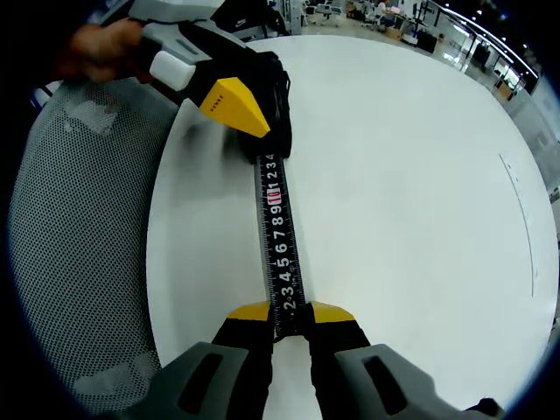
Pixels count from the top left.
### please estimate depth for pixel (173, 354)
Roughly 11.1 cm from the viewpoint.

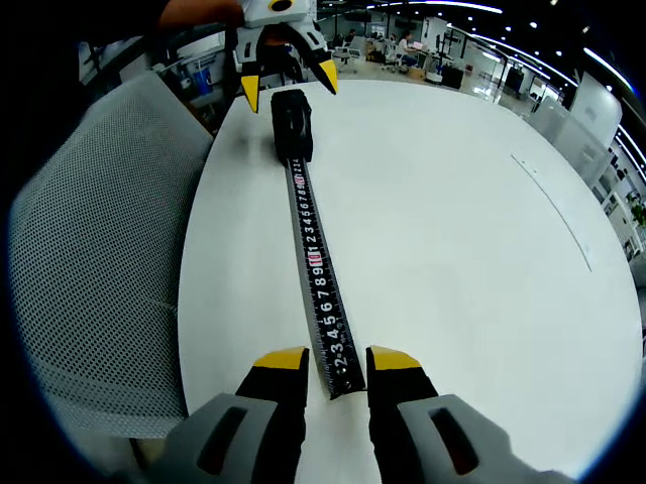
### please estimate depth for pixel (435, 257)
Roughly 18.1 cm from the viewpoint.

